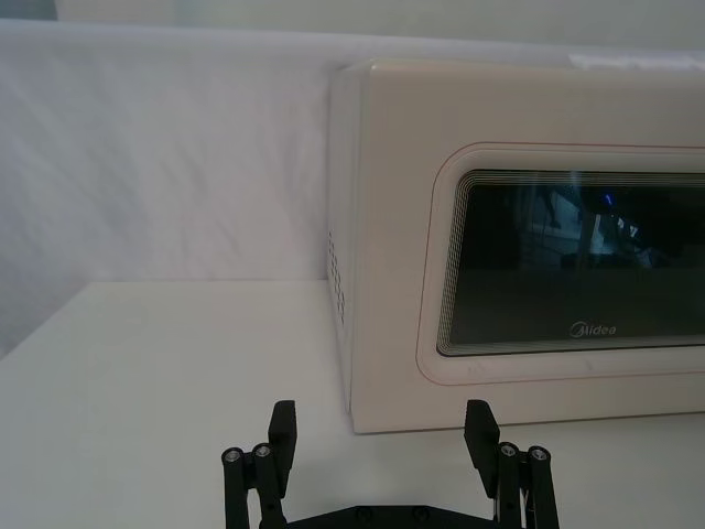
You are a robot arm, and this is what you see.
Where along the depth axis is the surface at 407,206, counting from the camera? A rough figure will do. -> 0.23 meters
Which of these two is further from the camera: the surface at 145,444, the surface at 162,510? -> the surface at 145,444
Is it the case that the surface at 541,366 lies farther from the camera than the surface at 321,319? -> no
